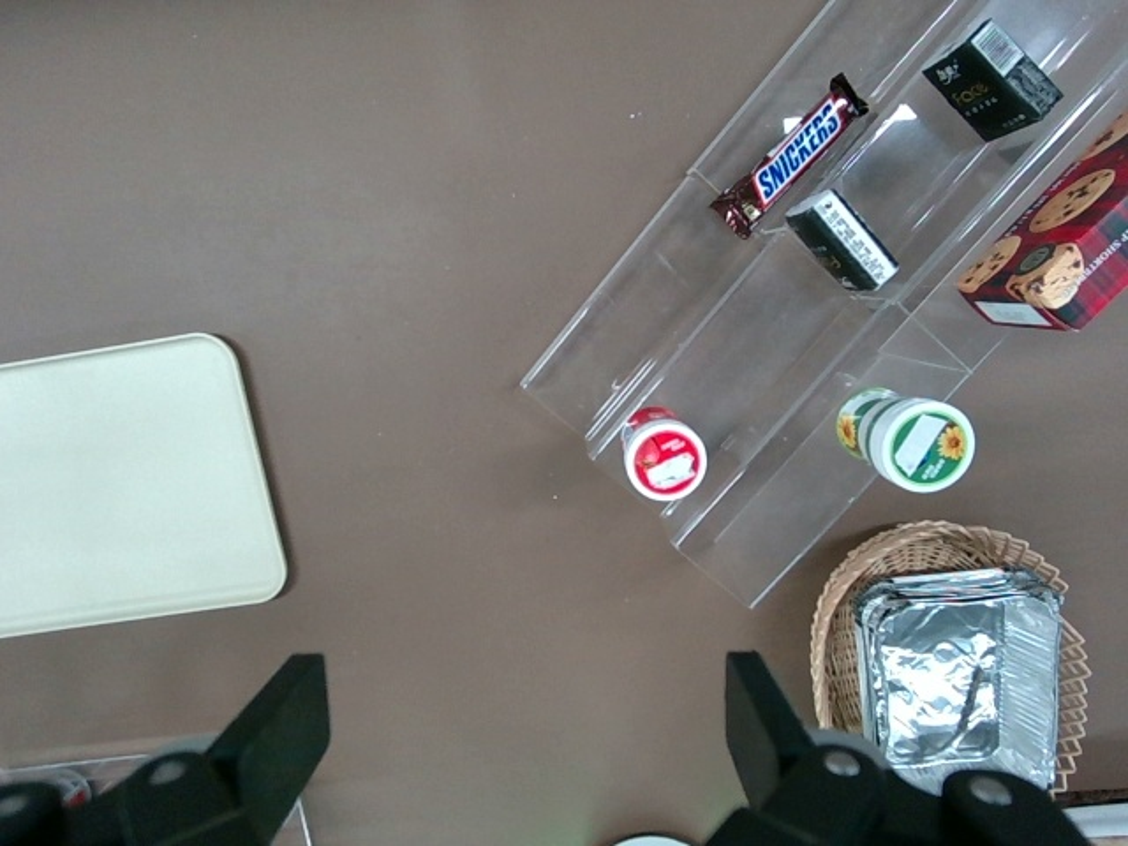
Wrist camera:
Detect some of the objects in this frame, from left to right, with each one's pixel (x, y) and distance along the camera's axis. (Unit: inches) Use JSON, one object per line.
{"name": "clear acrylic display rack", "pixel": [749, 344], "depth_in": 23.9}
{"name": "chocolate candy bar", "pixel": [751, 196], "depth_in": 19.1}
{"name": "small black box", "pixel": [839, 240], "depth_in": 16.5}
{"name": "white green cylindrical container", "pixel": [917, 445], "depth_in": 15.4}
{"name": "round wicker basket", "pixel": [929, 547], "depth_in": 24.6}

